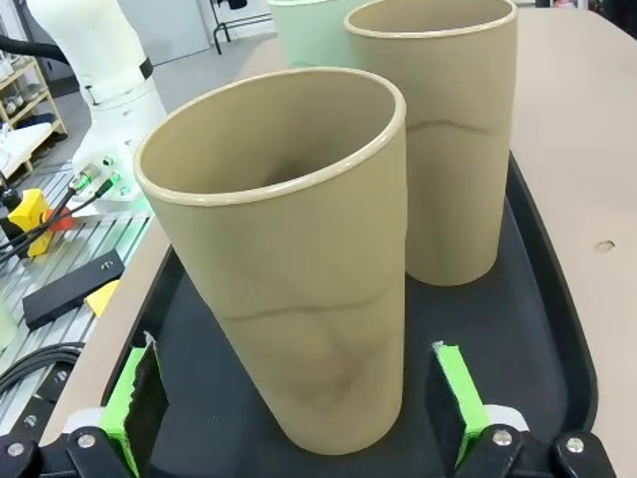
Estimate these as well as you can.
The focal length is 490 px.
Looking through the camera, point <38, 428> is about 41.5 centimetres away.
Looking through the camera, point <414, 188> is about 24.9 centimetres away.
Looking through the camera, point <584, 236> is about 30.3 centimetres away.
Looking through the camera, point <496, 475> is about 8.4 centimetres away.
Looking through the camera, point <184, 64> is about 375.7 centimetres away.
